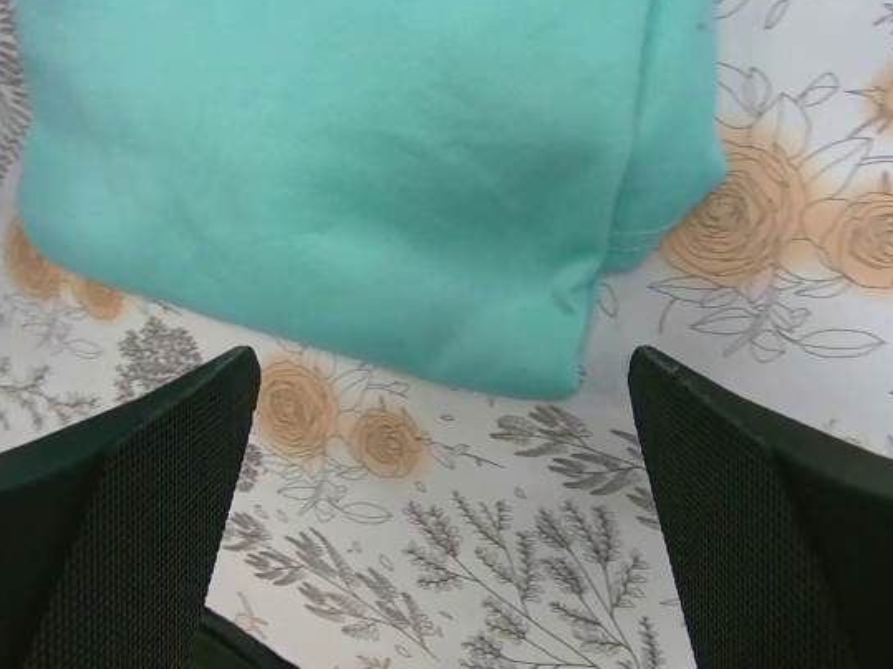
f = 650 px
What is the fingertip distance to the teal cloth at pixel [338, 115]?

3.3 inches

